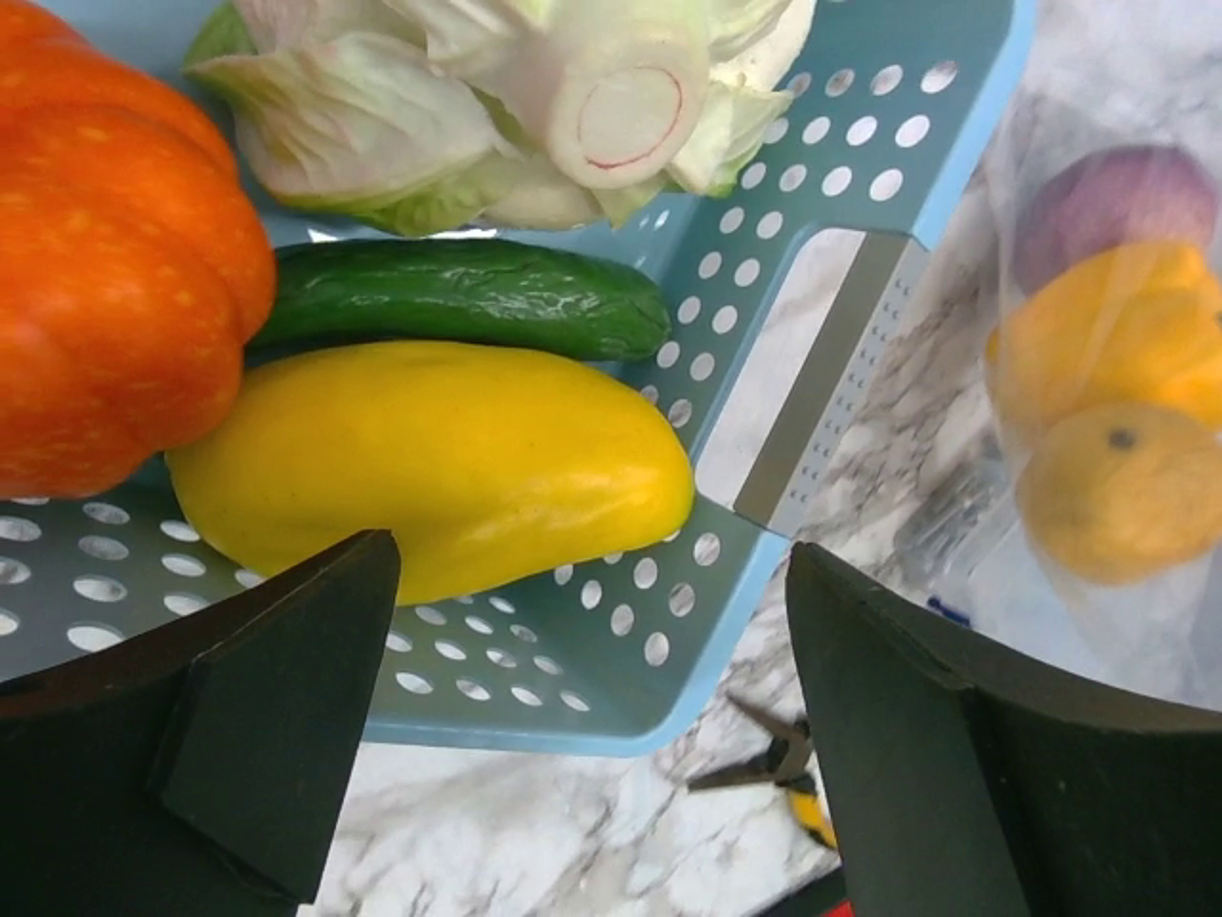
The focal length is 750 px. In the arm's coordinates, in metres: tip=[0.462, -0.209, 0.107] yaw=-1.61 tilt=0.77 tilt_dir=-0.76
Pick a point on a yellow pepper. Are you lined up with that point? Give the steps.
Yellow pepper: pixel (506, 463)
Going straight down, the gripper lands at: (547, 534)
Offset right in the image ≈ -0.007 m
Offset up in the image ≈ 0.016 m
Image right, in the arm's axes = (cos(yaw), sin(yaw)) = (cos(-1.61), sin(-1.61)) = (-0.039, -0.999)
Image up, in the arm's axes = (-sin(yaw), cos(yaw)) = (0.999, -0.039)
Move = offset right · image right + offset up · image up = -0.007 · (-0.039, -0.999) + 0.016 · (0.999, -0.039) = (0.016, 0.006) m
New position = tip + move = (0.462, -0.209) + (0.016, 0.006) = (0.478, -0.203) m
Distance to move = √(0.016² + 0.006²) = 0.017 m
Lined up (within 0.02 m)? 0.017 < 0.02, so yes
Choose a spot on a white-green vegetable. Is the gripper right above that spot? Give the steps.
White-green vegetable: pixel (409, 115)
Going straight down, the gripper lands at: (547, 534)
Offset right in the image ≈ -0.020 m
Offset up in the image ≈ 0.082 m
Image right, in the arm's axes = (cos(yaw), sin(yaw)) = (cos(-1.61), sin(-1.61)) = (-0.039, -0.999)
Image up, in the arm's axes = (-sin(yaw), cos(yaw)) = (0.999, -0.039)
Move = offset right · image right + offset up · image up = -0.020 · (-0.039, -0.999) + 0.082 · (0.999, -0.039) = (0.083, 0.017) m
New position = tip + move = (0.462, -0.209) + (0.083, 0.017) = (0.545, -0.192) m
Distance to move = √(0.083² + 0.017²) = 0.085 m
Lined up (within 0.02 m)? 0.085 ≥ 0.02, so no
